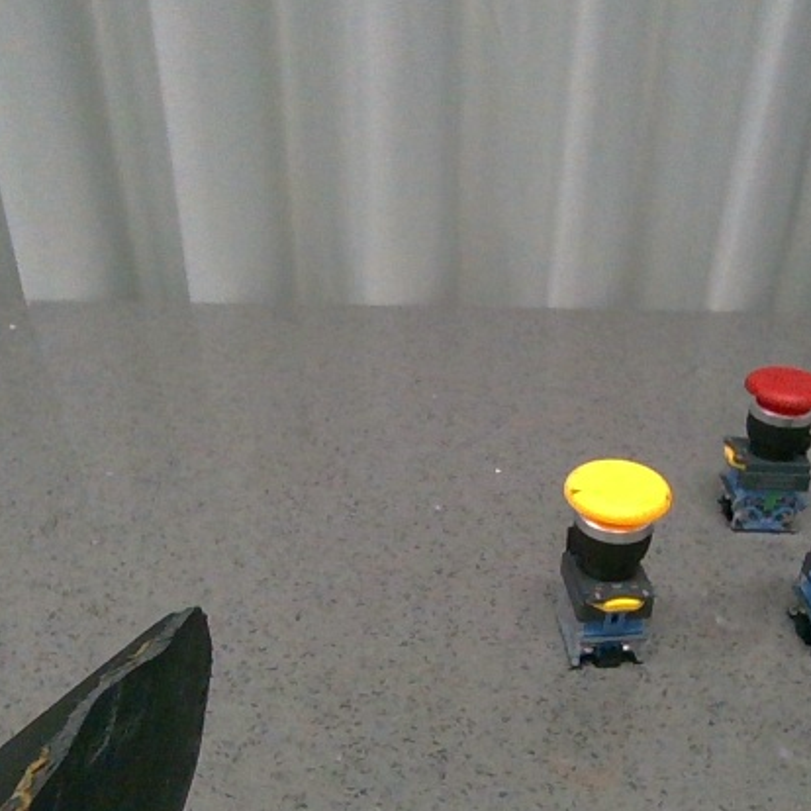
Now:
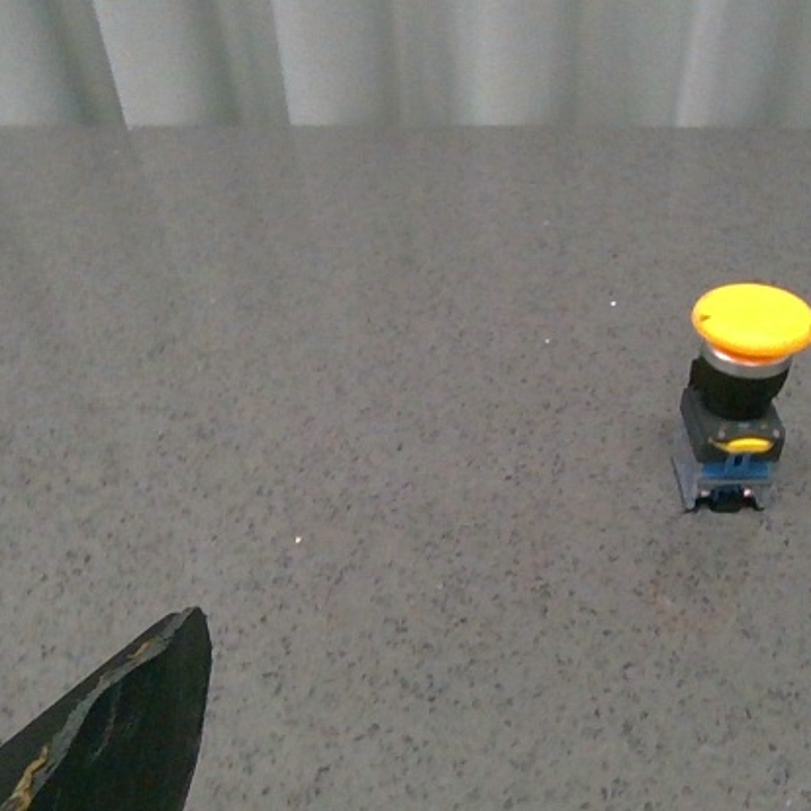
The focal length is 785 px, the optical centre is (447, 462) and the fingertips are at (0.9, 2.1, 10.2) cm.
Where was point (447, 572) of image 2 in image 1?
[346, 743]
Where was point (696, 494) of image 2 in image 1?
[580, 652]
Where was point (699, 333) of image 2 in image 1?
[571, 504]
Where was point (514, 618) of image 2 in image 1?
[413, 785]
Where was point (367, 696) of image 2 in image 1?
out of view
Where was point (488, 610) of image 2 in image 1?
[388, 779]
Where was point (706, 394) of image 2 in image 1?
[581, 559]
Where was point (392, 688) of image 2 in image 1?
out of view
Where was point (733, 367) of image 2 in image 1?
[603, 534]
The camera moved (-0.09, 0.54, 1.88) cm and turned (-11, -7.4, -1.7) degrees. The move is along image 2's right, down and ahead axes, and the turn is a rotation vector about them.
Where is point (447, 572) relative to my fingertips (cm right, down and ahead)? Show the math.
In image 1: (346, 743)
Lens distortion: small
Without the rotation = (346, 743) rotated by (11, 7.4, 1.7) degrees = (445, 579)
Shift in y = 579 - 572 = 7 px, too small to triangulate
Depth by eye ≈ 26.9 cm
Right of the camera = (x - centre x) × depth / focal length = (447 - 447) × 26.9 / 785 = 0.0 cm
Down from the camera = (y - centre y) × depth / focal length = (572 - 462) × 26.9 / 785 = 3.8 cm
From the fingertips = (right, down, depth) - fingertips = (0.0, 3.8, 26.9) - (0.9, 2.1, 10.2) = (-0.9, 1.7, 16.7) cm
Between the fingers? no
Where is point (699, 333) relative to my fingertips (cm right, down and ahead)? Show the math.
In image 1: (571, 504)
Lens distortion: small
Without the rotation = (571, 504) rotated by (11, 7.4, 1.7) degrees = (680, 357)
Shift in y = 357 - 333 = 24 px
Pixels from centre = 357 - 462 = -105 px
Depth = (focal length × move down - pixels from centre × move ahead) / shift = (785 × 0.54 - (-105) × 1.88) / 24 = (423.9 - (-197.4)) / 24 = 621.3 / 24 = 25.9 cm
Right of the camera = (x - centre x) × depth / focal length = (699 - 447) × 25.9 / 785 = 8.3 cm
Down from the camera = (y - centre y) × depth / focal length = (333 - 462) × 25.9 / 785 = -4.3 cm
From the fingertips = (right, down, depth) - fingertips = (8.3, -4.3, 25.9) - (0.9, 2.1, 10.2) = (7.4, -6.4, 15.7) cm
Between the fingers? no
